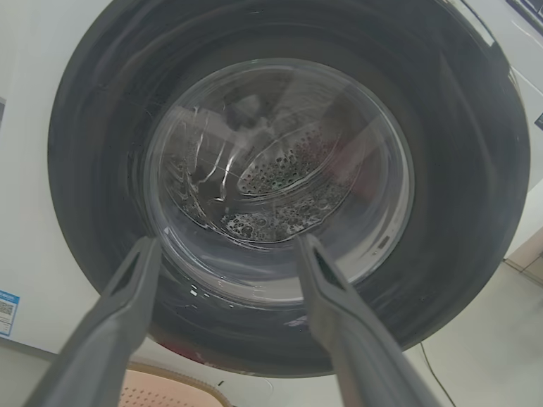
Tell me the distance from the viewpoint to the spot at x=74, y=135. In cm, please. Estimated at 30.0 cm.
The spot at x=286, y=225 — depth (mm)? 480 mm from the camera.
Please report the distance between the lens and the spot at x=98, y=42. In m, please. That's 0.264 m.
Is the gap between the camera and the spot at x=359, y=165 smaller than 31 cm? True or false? false
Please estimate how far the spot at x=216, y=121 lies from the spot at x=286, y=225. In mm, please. approx 176 mm
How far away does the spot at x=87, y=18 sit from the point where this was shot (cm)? Roughly 27.4 cm from the viewpoint.
